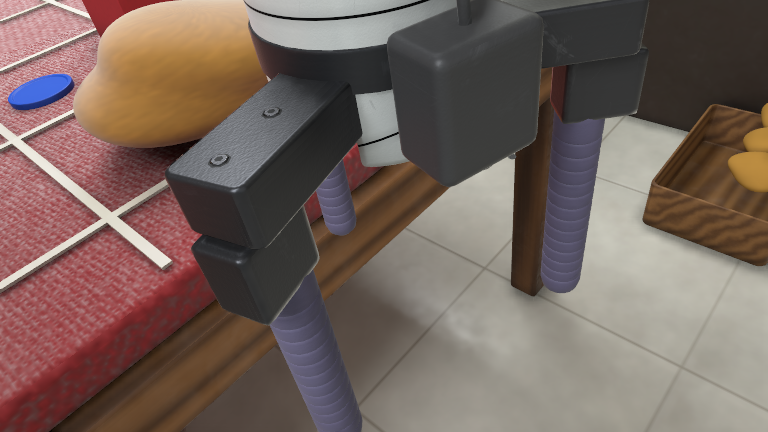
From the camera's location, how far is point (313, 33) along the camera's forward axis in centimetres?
13.1

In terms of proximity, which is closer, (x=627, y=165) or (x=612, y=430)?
(x=612, y=430)

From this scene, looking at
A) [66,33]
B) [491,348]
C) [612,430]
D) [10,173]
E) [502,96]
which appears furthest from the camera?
[491,348]

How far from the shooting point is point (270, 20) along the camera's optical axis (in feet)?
0.444

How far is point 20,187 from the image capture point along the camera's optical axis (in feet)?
1.907

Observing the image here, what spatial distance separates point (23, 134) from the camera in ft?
2.164

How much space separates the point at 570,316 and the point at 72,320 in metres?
1.115

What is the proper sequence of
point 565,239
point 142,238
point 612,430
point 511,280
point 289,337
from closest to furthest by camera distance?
point 289,337
point 565,239
point 142,238
point 612,430
point 511,280

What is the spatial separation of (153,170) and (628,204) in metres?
1.349

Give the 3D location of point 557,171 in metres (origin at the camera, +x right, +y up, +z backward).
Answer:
(0.063, 0.016, -0.198)

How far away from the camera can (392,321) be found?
1348 millimetres

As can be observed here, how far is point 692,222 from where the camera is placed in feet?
4.490

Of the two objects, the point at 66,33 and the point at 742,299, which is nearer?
the point at 66,33

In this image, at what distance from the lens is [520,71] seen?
0.416 ft

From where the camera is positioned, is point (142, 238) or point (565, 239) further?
point (142, 238)

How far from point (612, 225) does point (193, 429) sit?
1178 mm

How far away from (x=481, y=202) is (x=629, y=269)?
1.489 feet

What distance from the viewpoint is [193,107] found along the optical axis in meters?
0.528

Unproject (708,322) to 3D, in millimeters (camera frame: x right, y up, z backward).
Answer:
(736, -242, -1227)

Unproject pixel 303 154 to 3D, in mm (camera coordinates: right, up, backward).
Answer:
(-19, 14, -125)

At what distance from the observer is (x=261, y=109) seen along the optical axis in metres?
0.132

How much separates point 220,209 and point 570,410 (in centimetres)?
116.2

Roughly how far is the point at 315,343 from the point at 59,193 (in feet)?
1.700
